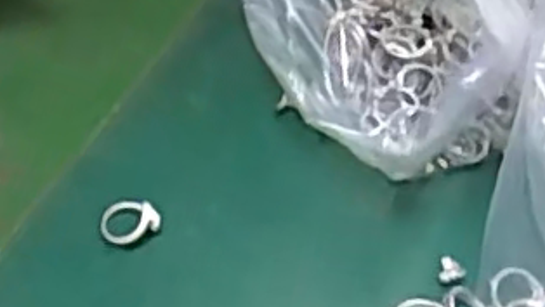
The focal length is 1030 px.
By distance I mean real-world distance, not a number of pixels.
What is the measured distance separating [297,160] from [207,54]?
67 millimetres

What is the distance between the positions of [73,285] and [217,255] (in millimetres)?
56

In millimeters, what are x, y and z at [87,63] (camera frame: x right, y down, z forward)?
(-245, -120, 1355)

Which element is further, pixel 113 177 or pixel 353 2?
pixel 353 2

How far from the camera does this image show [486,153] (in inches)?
17.50

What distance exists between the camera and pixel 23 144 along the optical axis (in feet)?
4.198

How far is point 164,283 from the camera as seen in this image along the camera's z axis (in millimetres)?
387

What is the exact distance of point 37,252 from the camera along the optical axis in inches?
15.00

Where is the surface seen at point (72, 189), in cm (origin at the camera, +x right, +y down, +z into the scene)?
(-7.7, 1.4, 39.6)

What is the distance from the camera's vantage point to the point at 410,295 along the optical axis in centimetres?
39.7

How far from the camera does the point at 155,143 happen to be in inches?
16.65

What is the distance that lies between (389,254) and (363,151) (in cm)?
4.3

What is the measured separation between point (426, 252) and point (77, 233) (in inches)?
5.35

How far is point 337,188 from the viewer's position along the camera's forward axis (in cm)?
43.0

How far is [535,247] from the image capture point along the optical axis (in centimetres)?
40.0

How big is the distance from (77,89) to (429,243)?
0.977 metres

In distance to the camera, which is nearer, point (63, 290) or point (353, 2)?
point (63, 290)

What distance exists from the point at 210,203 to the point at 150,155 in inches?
1.27

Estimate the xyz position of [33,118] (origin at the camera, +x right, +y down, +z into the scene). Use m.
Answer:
(-0.303, -0.044, 1.300)

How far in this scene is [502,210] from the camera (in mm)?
404
